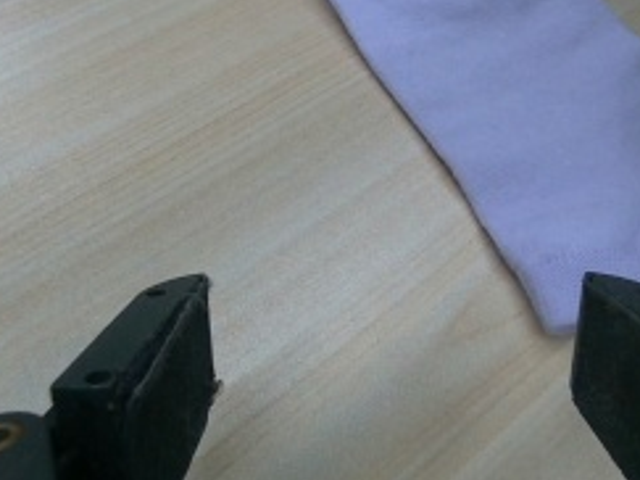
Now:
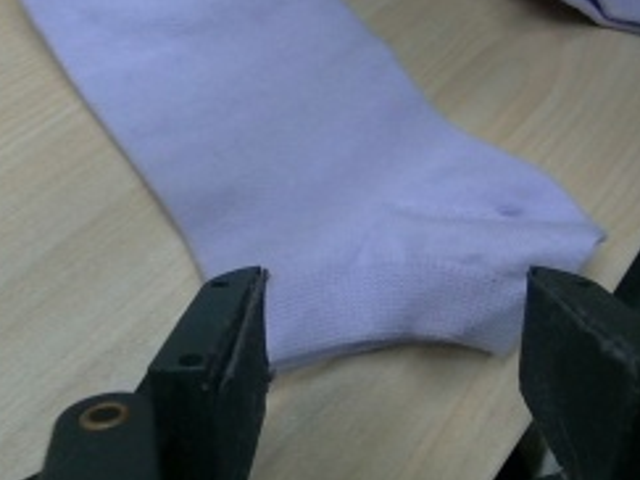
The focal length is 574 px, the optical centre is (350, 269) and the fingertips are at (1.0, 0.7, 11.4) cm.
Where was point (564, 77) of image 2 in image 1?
out of view
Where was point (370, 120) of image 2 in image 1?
[634, 111]
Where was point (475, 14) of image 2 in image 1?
out of view
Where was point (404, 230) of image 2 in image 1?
out of view
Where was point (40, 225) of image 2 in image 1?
[340, 176]
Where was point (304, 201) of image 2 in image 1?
[577, 181]
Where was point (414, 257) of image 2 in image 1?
out of view
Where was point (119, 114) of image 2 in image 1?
[405, 85]
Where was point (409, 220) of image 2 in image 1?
out of view
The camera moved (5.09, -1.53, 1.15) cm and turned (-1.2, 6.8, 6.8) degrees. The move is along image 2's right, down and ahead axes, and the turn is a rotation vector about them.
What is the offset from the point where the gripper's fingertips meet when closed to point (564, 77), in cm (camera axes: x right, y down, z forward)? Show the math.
In image 1: out of view, so can't triangulate
Depth ≈ 18.9 cm
Right of the camera = (x - centre x) × depth / focal length = (564 - 350) × 18.9 / 574 = 7.0 cm
Down from the camera = (y - centre y) × depth / focal length = (77 - 269) × 18.9 / 574 = -6.3 cm
Offset = (right, down, depth) - fingertips = (7.0, -6.3, 18.9) - (1.0, 0.7, 11.4) = (6.0, -7.0, 7.5) cm
Between the fingers? no
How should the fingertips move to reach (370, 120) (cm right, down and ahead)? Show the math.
In image 1: (634, 111)
Lens distortion: small
Without the rotation = (634, 111) rotated by (1.2, -6.8, -6.8) degrees = (535, 78)
Disparity in x = 535 - 370 = 165 px
Pixels from centre = 535 - 350 = 185 px
Depth = (focal length × move right - pixels from centre × move ahead) / disparity = (574 × 5.09 - 185 × 1.15) / 165 = (2921.66 - 212.75) / 165 = 2708.91 / 165 = 16.4 cm
Right of the camera = (x - centre x) × depth / focal length = (370 - 350) × 16.4 / 574 = 0.6 cm
Down from the camera = (y - centre y) × depth / focal length = (120 - 269) × 16.4 / 574 = -4.3 cm
Offset = (right, down, depth) - fingertips = (0.6, -4.3, 16.4) - (1.0, 0.7, 11.4) = (-0.4, -5.0, 5.0) cm
Between the fingers? no
